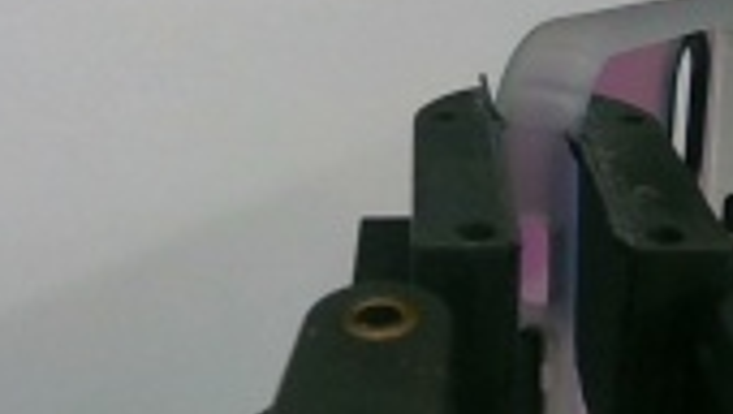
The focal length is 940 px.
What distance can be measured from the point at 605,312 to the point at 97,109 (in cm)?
27.7

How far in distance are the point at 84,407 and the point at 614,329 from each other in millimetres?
207

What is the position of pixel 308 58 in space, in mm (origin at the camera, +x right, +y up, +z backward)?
(-23, 60, -378)

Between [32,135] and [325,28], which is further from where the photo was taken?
[325,28]

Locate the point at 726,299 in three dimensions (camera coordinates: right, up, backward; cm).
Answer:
(2.9, -0.7, -7.4)

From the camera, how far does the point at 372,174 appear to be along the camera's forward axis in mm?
345

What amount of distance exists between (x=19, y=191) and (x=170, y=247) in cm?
5.0

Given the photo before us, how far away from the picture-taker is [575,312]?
100mm

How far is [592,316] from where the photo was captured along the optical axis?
8.9cm

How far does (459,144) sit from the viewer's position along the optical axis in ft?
0.33

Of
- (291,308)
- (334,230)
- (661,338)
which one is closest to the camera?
(661,338)

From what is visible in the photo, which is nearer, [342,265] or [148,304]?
[148,304]

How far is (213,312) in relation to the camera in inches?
11.39

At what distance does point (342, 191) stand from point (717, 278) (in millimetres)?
261

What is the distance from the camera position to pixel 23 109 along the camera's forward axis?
12.75 inches

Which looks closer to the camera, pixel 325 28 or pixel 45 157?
pixel 45 157

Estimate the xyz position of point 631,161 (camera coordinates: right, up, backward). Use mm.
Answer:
(26, 4, -90)

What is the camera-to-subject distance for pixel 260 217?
31.8 centimetres

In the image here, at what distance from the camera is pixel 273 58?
37.3 cm

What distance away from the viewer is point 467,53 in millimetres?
407

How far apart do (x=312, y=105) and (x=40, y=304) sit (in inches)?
5.01

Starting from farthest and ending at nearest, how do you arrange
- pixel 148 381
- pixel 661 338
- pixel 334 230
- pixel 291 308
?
1. pixel 334 230
2. pixel 291 308
3. pixel 148 381
4. pixel 661 338

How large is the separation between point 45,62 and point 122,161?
0.178ft
